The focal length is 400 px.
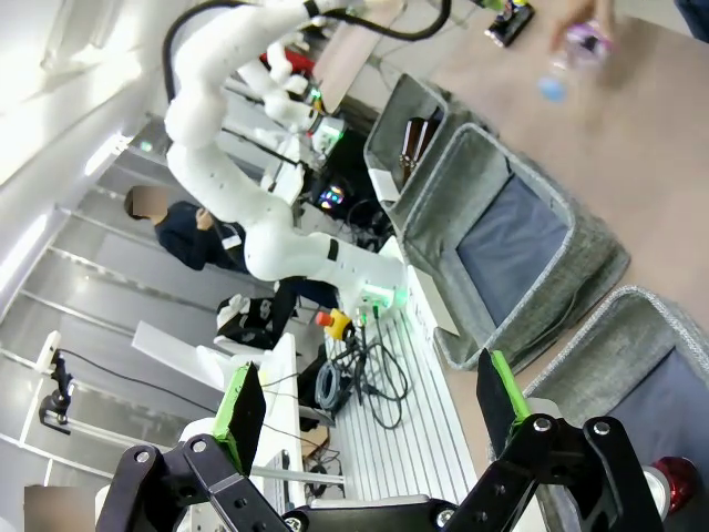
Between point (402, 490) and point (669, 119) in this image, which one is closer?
point (669, 119)

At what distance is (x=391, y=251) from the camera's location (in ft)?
3.655

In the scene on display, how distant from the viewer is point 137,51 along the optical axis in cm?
341.6

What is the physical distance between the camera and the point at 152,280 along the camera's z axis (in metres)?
3.768

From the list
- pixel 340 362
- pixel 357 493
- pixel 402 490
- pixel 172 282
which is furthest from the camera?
pixel 172 282

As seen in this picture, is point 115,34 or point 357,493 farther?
point 115,34

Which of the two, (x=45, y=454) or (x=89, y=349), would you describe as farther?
(x=89, y=349)

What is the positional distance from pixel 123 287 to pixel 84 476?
1895 millimetres

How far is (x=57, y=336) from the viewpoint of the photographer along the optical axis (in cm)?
52.2

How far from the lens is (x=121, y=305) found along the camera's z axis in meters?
3.334

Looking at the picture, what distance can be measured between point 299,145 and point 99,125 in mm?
2605

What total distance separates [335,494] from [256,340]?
2.197 meters

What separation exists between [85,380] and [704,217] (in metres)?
3.565

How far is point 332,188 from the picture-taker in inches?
94.26

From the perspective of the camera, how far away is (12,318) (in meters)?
2.403

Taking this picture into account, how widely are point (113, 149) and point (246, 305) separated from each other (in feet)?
9.122

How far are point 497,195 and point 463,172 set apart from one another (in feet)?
0.209

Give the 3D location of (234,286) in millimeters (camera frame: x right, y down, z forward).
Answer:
(-1398, 140, 4536)

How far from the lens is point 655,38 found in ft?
1.235

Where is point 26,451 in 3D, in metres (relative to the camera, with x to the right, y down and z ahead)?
(-2.242, 1.207, 1.892)

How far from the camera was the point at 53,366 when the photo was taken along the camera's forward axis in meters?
0.518

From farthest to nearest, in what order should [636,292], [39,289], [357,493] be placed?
1. [39,289]
2. [357,493]
3. [636,292]

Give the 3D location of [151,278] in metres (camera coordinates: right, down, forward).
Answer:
(-2.084, 0.045, 3.777)
